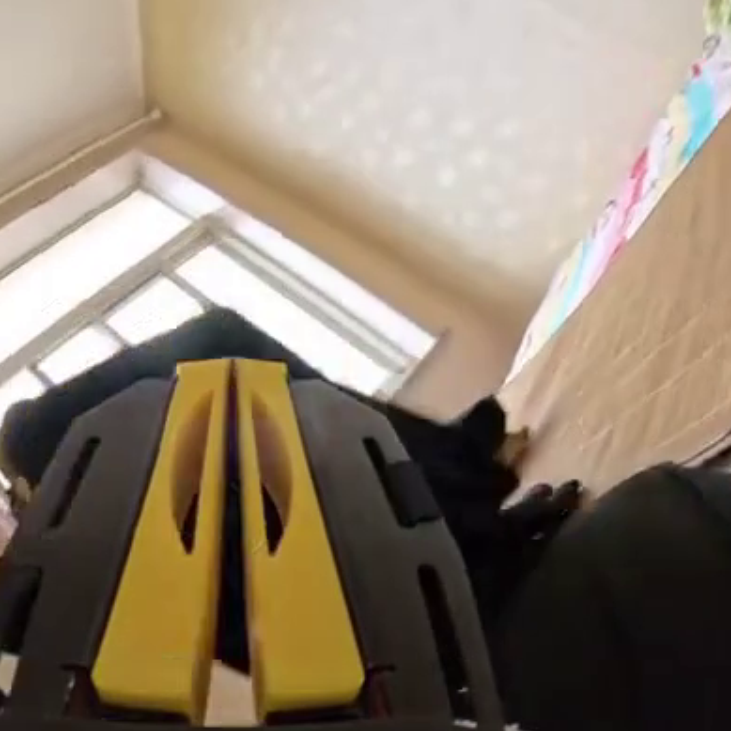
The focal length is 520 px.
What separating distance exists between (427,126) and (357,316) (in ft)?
3.30

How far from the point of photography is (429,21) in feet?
6.03

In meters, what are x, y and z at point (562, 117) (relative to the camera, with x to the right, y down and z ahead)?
(0.776, -0.901, 1.826)

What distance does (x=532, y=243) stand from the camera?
7.342 feet

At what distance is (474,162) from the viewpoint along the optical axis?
215.8 cm

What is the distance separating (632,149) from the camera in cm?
174.9

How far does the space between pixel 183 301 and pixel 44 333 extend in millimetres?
751

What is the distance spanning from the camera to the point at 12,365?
2136mm

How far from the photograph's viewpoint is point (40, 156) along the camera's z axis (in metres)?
2.55

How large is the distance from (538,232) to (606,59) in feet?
2.54

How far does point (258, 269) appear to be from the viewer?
2835 mm

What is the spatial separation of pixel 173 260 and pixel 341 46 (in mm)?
1439

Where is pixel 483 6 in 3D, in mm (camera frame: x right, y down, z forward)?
(506, -1285, 1690)

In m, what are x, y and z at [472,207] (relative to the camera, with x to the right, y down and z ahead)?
(0.495, -0.691, 2.309)

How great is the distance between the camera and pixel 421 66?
6.528 feet

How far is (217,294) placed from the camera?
2690 mm

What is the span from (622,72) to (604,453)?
1630 millimetres

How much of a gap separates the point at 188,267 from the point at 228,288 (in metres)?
0.27
